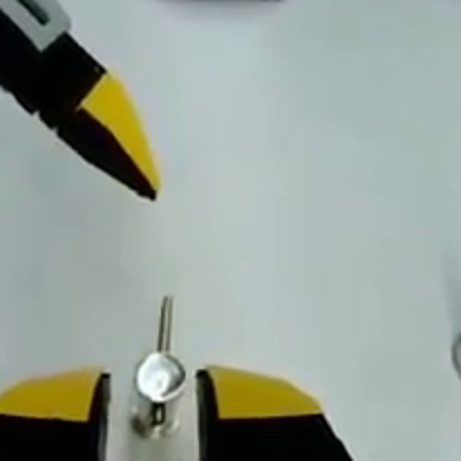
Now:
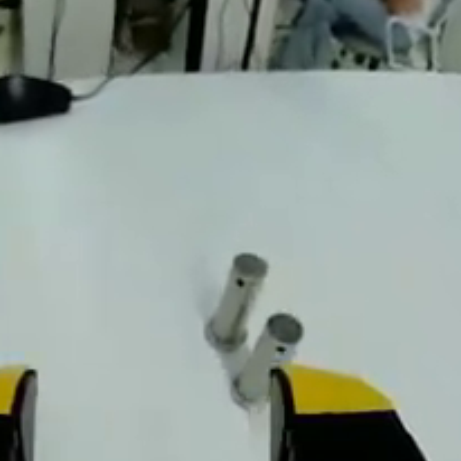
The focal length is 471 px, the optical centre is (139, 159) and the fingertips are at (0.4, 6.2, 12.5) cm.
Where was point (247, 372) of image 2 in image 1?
out of view
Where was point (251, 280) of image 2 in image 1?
out of view
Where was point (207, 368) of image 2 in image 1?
[447, 401]
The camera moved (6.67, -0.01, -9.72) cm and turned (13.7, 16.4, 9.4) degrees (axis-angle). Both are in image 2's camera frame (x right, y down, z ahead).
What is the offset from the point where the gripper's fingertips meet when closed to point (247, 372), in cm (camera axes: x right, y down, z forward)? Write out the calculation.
Same point in image 1: out of view, so can't triangulate
Estimated depth ≈ 22.3 cm
Right of the camera ≈ 5.6 cm
Down from the camera ≈ 11.1 cm
From the fingertips = (right, down, depth) − fingertips = (5.6, 11.1, 22.3) − (0.4, 6.2, 12.5) = (5.2, 4.9, 9.8) cm
Is that point where the fingertips would close? no
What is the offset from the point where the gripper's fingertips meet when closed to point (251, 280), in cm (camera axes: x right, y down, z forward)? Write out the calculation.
Same point in image 1: out of view, so can't triangulate
Estimated depth ≈ 23.4 cm
Right of the camera ≈ 5.8 cm
Down from the camera ≈ 6.3 cm
From the fingertips = (right, down, depth) − fingertips = (5.8, 6.3, 23.4) − (0.4, 6.2, 12.5) = (5.4, 0.1, 10.9) cm
Is that point where the fingertips would close? no
